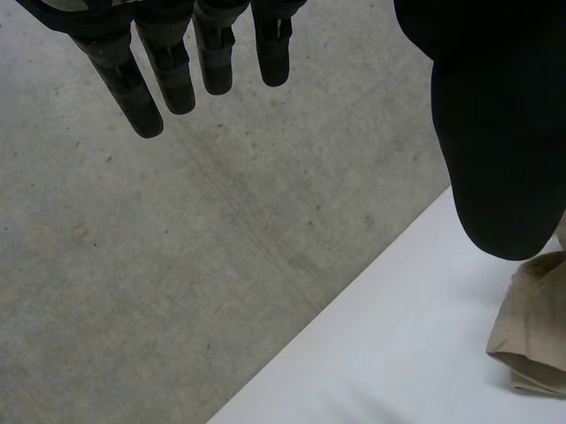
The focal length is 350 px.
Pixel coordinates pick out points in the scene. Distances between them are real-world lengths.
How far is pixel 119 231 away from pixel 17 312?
0.666ft

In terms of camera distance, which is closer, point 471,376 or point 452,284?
point 471,376

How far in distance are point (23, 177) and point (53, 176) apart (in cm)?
4.6

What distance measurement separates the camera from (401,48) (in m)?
0.86

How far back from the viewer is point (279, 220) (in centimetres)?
71.3

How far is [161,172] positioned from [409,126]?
57.8 centimetres

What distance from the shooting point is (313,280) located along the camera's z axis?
715 mm

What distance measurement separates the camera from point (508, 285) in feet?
1.24

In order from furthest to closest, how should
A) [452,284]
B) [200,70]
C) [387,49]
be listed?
[387,49] > [200,70] > [452,284]

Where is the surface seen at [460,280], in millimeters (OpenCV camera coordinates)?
(231, 86, 453)

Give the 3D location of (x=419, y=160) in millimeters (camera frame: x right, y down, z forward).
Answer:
(324, -131, 827)

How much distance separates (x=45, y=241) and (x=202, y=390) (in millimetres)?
383

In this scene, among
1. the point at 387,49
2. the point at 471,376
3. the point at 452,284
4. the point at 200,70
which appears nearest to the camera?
the point at 471,376

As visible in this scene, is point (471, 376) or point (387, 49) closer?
point (471, 376)

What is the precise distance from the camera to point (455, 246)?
21.46 inches

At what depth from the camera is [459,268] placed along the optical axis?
0.48 metres

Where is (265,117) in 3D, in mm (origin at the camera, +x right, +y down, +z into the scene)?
(-38, -206, 735)

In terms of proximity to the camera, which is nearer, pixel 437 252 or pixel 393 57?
pixel 437 252

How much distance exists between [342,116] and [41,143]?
0.60m

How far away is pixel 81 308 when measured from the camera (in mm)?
596

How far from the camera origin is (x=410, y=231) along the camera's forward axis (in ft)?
2.46

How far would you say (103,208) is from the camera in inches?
24.64

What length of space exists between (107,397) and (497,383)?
0.59 metres
